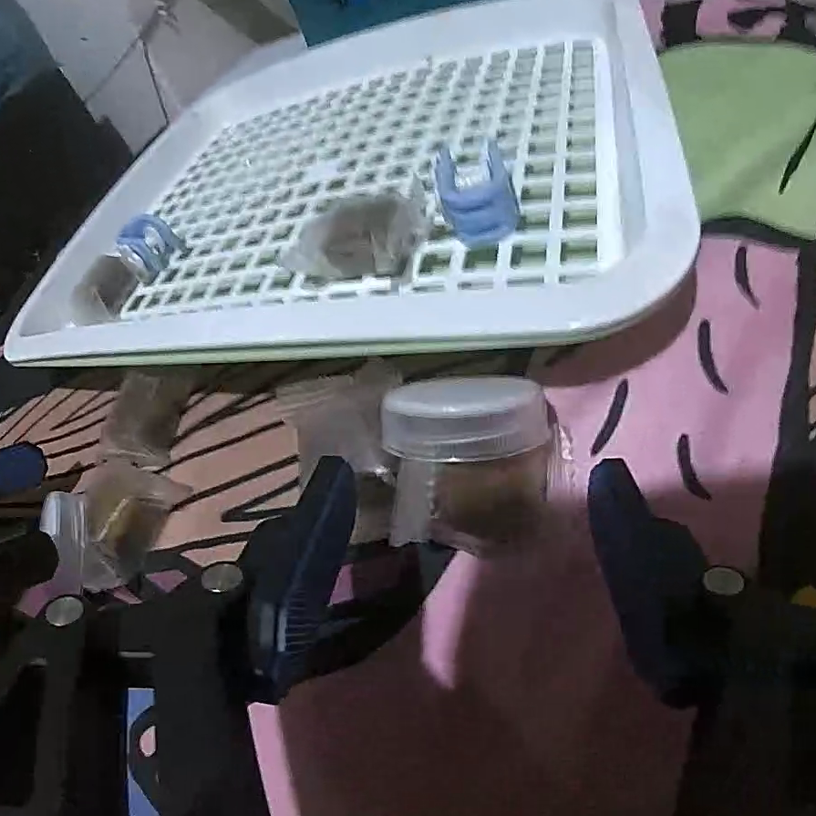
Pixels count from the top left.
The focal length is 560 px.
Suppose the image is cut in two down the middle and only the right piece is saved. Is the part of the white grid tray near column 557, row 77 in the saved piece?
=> Yes.
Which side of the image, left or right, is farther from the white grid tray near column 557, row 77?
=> Left.
